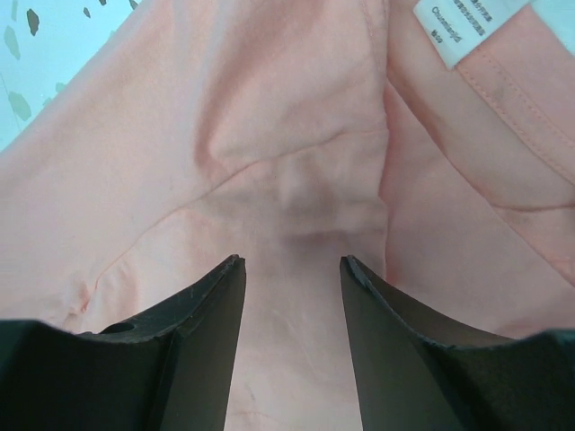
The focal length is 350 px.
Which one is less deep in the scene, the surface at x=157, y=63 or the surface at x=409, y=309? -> surface at x=409, y=309
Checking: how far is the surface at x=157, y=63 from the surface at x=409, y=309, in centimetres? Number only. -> 16.1
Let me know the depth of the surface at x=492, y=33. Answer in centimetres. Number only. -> 12.5
